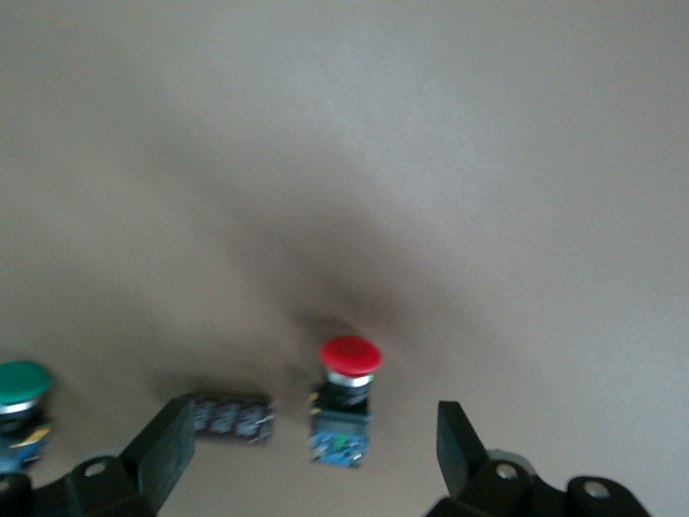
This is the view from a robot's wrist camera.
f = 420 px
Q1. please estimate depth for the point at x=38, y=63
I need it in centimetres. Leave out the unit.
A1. 24.6

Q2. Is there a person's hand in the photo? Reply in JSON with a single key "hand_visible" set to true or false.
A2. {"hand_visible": false}

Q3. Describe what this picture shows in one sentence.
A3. Two push-button parts, one with a red cap and one with a green cap, and a dark rectangular piece sit on a plain pale surface near the black fingers of a gripper.

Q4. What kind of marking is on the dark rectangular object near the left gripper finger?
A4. It has a row of repeated pale grey marks along its dark side.

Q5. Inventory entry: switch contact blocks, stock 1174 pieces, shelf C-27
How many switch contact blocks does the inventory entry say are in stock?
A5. The entry lists 1174 pieces in stock.

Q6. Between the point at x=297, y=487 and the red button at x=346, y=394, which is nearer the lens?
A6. red button at x=346, y=394

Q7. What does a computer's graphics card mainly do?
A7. It mainly processes and produces the images shown on the screen.

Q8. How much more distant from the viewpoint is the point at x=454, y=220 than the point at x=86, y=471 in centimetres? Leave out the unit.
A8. 15.4

